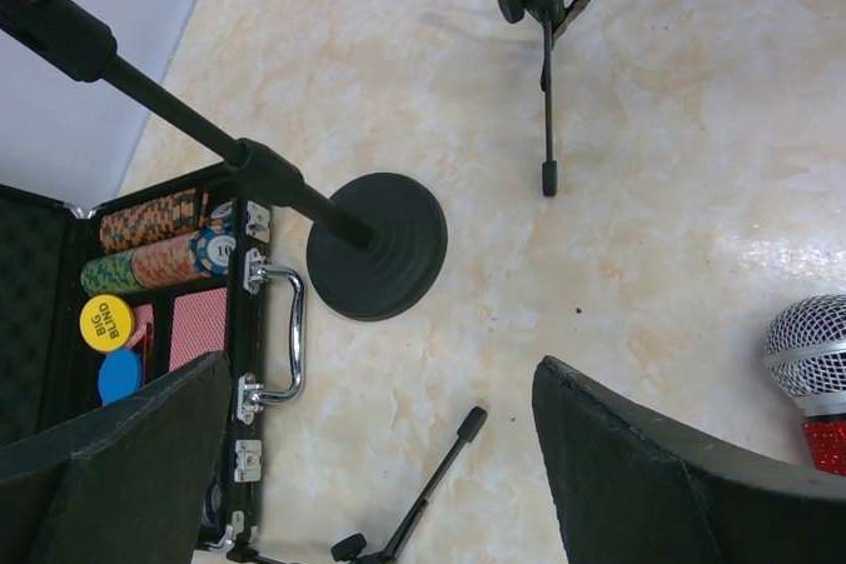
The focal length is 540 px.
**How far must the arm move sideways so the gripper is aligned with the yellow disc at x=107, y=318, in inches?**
Roughly 9.4 in left.

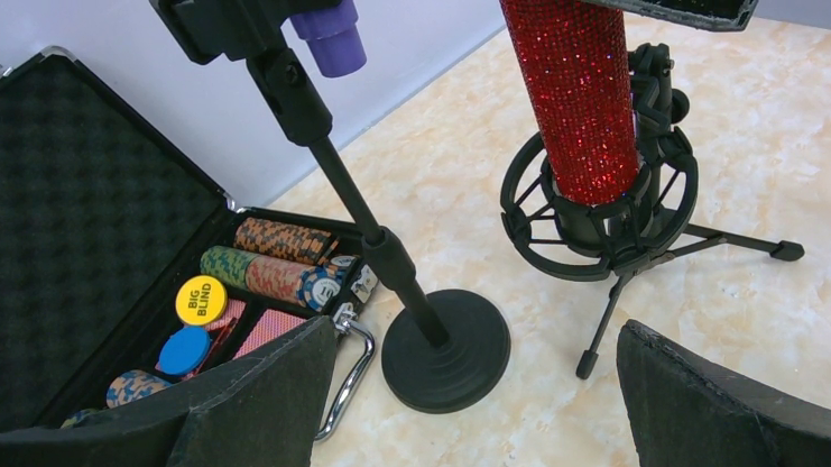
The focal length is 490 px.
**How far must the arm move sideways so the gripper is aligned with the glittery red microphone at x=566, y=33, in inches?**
Roughly 1.3 in right.

